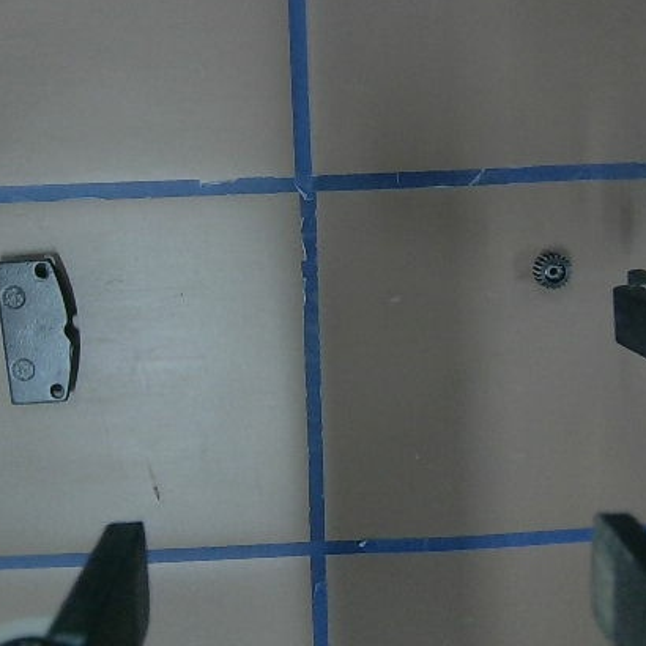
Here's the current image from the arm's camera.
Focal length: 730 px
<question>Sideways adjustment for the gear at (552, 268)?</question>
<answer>136 mm to the right</answer>
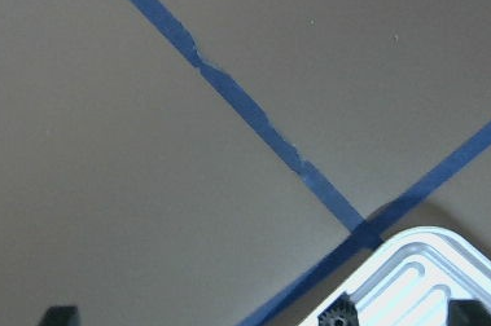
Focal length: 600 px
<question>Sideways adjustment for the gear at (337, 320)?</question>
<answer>52 mm to the right</answer>
